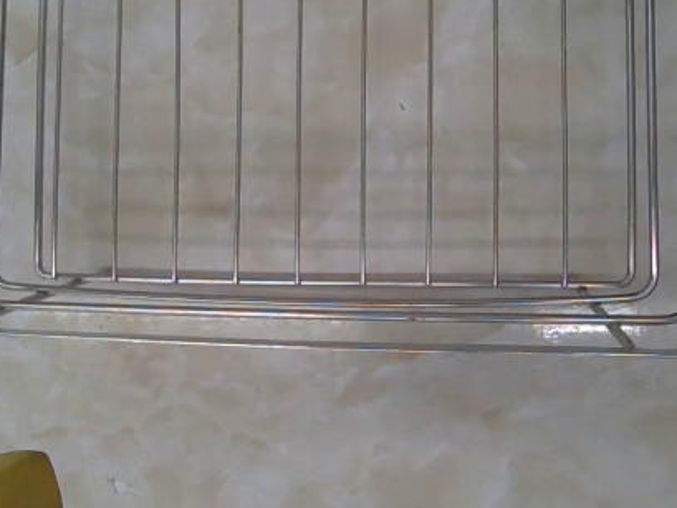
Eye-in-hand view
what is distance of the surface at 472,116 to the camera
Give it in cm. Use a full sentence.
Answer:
The surface at 472,116 appears at a camera distance of 31.2 cm.
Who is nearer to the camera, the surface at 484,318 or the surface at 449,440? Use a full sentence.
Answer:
Of the surface at 484,318 and the surface at 449,440, the lower depth value goes to the surface at 484,318.
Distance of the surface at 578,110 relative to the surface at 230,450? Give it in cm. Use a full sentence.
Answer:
The distance separating the surface at 230,450 and the surface at 578,110 is roughly 23.9 cm.
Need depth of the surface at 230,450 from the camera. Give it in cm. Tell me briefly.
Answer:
The surface at 230,450 sits 33.2 cm from the camera.
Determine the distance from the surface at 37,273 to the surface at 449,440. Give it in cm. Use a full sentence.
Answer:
Going straight from the surface at 37,273 to the surface at 449,440 covers 23.0 cm.
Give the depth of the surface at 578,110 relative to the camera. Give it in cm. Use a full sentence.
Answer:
From the lens, the surface at 578,110 is about 30.3 cm away.
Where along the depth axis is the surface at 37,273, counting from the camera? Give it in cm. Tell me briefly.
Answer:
The surface at 37,273 sits 35.2 cm from the camera.
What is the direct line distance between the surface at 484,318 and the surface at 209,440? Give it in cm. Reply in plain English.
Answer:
Straight-line distance, the surface at 484,318 to the surface at 209,440: 15.7 cm.
